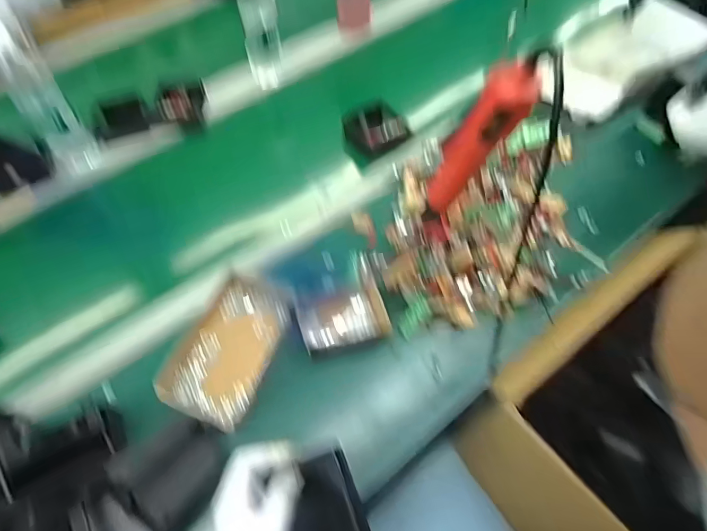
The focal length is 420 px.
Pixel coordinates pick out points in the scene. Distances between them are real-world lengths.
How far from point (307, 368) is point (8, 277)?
583 millimetres

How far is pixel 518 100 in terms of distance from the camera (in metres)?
0.338

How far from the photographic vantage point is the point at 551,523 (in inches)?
22.83

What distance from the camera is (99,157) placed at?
0.707 meters

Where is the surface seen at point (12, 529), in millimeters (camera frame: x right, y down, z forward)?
(-307, 238, 355)

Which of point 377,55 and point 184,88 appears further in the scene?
point 377,55

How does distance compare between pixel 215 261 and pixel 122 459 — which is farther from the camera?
pixel 215 261

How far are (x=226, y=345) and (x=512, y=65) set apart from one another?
16.77 inches

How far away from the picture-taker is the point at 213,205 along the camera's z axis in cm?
92.2

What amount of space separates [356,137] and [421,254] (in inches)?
10.97

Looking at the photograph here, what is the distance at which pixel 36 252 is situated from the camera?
706 millimetres

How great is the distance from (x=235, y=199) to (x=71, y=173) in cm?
33.3

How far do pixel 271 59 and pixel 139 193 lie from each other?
0.363 meters

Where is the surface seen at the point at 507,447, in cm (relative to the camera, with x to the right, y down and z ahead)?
(21.6, 25.8, 62.0)

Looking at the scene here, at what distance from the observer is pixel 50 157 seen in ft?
2.138

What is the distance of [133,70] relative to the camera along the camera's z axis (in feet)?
3.218

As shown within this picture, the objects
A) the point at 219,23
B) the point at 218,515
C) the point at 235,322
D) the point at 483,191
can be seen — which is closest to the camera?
the point at 218,515

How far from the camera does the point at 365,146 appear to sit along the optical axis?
71.4 cm

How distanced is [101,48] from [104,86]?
79mm

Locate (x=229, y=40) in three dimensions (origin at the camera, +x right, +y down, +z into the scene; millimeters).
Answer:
(-329, -593, 1090)

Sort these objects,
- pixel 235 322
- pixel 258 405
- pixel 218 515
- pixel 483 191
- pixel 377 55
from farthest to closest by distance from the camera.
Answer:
pixel 377 55, pixel 483 191, pixel 235 322, pixel 258 405, pixel 218 515

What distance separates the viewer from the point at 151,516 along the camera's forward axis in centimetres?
37.3

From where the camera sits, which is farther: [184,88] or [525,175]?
[184,88]
